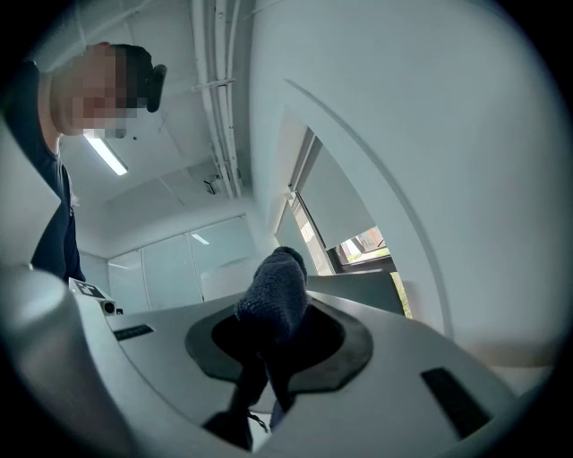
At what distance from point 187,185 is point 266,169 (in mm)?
2709

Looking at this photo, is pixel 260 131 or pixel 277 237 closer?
pixel 260 131

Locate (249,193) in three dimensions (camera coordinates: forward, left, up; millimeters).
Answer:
(3012, 831, 745)

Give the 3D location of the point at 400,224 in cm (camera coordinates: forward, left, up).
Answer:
(26.5, -27.4, 0.4)

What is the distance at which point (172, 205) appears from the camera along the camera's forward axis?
8.390ft

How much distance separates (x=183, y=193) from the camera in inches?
105.95

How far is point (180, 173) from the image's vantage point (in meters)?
2.721

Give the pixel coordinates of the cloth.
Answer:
(274, 300)

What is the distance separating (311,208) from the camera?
1.135 meters

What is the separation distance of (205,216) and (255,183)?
1.386 m

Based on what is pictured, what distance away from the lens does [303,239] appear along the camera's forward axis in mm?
1305

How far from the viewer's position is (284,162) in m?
0.939

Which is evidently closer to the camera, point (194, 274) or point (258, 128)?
point (258, 128)

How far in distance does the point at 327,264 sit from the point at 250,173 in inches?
93.87

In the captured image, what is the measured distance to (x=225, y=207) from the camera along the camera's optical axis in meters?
2.790

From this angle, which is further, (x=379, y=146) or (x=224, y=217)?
(x=224, y=217)

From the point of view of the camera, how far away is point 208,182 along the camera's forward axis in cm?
257.5

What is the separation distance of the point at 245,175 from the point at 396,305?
345.3cm
